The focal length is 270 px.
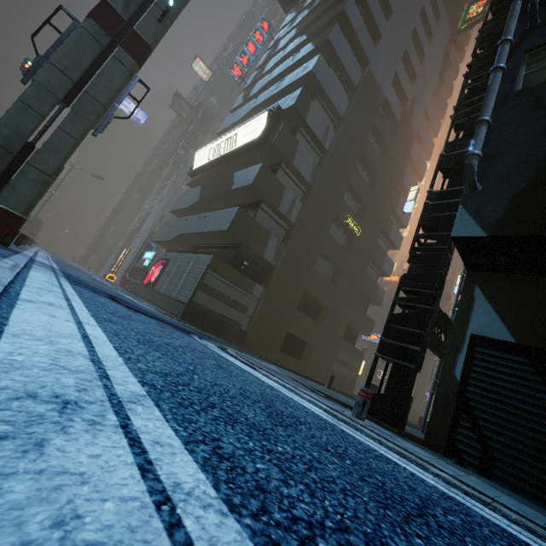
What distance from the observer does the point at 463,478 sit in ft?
11.8

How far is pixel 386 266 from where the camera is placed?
25.1 m

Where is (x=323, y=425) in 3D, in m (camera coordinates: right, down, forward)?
(0.58, 1.75, 3.13)

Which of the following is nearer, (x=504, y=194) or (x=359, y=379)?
(x=504, y=194)

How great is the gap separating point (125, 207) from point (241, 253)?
46.7m

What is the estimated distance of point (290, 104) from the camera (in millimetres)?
16703

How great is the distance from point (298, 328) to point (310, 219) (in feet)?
24.0

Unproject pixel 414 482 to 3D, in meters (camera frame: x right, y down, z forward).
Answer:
(1.24, 1.84, 2.39)

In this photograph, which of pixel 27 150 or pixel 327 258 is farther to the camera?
pixel 327 258

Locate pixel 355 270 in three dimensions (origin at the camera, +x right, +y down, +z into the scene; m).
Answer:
(6.62, -0.24, 21.97)

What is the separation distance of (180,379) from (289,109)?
18.4m

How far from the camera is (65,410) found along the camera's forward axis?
104 centimetres

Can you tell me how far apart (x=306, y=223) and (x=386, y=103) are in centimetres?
1459

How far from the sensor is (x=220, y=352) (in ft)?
20.1

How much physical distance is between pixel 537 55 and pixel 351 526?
1011 cm

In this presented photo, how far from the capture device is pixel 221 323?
46.9ft

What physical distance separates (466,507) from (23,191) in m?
13.8

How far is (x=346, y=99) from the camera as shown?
64.2ft

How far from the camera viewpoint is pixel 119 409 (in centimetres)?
125

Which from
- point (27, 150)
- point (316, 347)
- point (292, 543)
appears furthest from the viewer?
point (316, 347)

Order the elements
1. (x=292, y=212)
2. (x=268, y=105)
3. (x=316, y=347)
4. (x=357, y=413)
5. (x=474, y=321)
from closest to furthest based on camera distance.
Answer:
(x=357, y=413) → (x=474, y=321) → (x=292, y=212) → (x=316, y=347) → (x=268, y=105)

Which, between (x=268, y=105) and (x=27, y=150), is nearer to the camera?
(x=27, y=150)

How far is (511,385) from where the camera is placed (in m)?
5.14
